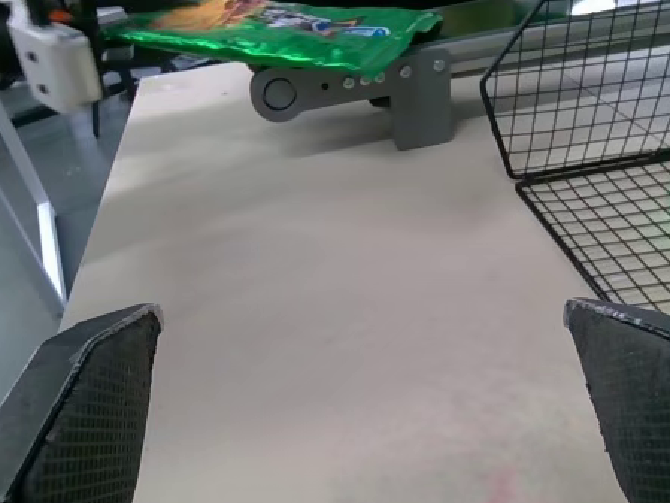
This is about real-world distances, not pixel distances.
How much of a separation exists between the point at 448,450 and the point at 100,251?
0.258 m

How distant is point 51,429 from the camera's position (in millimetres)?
61

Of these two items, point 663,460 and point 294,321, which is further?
point 294,321

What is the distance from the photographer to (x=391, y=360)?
26.0cm

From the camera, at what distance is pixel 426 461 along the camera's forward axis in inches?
8.48

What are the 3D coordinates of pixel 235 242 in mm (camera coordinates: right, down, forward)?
(-61, -5, 361)

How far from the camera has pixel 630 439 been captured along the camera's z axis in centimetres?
8.2

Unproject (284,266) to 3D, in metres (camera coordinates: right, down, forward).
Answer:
(-0.029, 0.009, 0.332)

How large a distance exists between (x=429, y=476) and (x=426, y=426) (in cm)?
2.3

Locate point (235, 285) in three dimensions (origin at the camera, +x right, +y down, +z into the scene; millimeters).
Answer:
(-55, 19, 323)

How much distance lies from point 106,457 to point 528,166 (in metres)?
0.363

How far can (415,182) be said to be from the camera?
39.4cm

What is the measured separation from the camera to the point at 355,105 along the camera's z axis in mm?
512

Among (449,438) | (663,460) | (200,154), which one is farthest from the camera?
(200,154)

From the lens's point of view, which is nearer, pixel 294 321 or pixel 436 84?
pixel 294 321

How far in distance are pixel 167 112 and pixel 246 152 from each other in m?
0.139

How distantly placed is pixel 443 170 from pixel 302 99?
4.23 inches

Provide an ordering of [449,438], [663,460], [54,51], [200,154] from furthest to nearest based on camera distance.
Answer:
[200,154], [54,51], [449,438], [663,460]

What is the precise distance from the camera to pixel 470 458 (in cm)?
21.5

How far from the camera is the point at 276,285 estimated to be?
31.8 centimetres

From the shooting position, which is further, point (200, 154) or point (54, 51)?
point (200, 154)

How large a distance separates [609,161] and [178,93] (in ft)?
1.353

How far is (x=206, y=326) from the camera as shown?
0.973 feet
